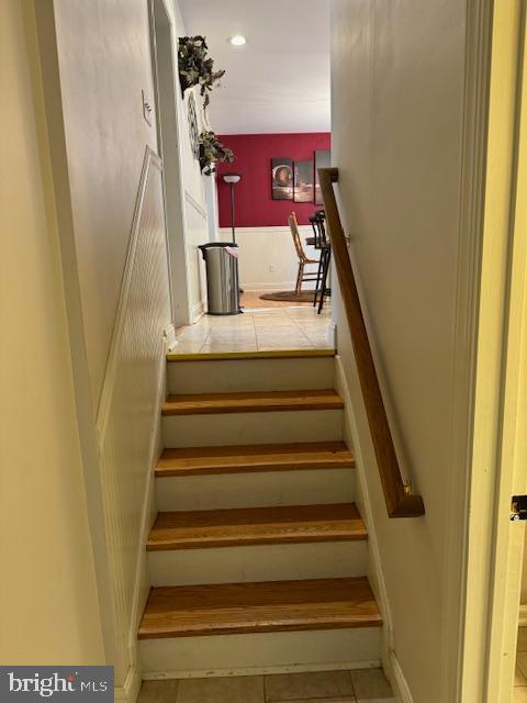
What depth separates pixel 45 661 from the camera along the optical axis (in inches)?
38.5

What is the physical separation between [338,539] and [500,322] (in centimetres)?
124

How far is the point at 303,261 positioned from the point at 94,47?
4.45 metres

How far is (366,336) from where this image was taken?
1571 millimetres

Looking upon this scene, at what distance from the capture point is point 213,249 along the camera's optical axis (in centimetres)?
415

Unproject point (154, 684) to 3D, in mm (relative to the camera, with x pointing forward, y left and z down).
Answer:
(1612, 376, 1148)

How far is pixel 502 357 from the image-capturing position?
882 millimetres

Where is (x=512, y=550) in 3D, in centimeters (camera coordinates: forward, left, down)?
(94, -50, 40)

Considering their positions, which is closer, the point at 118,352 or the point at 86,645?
the point at 86,645

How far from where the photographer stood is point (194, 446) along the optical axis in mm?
2250

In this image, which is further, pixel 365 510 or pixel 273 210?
pixel 273 210

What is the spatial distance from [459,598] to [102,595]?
37.2 inches

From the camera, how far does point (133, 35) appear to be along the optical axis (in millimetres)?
2072

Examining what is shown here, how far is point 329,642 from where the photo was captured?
1665 millimetres

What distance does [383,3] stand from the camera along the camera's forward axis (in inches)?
54.1

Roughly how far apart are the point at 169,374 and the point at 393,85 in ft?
5.39

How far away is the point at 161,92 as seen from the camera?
329 centimetres

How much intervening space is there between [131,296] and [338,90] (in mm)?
1301

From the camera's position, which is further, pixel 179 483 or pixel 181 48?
pixel 181 48

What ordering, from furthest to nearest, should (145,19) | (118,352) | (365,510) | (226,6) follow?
(226,6) → (145,19) → (365,510) → (118,352)

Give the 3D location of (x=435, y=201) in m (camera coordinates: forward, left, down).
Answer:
(1.06, -0.39, -0.34)

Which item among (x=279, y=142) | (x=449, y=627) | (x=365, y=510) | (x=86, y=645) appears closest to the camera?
(x=449, y=627)

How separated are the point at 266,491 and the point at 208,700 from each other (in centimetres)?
76
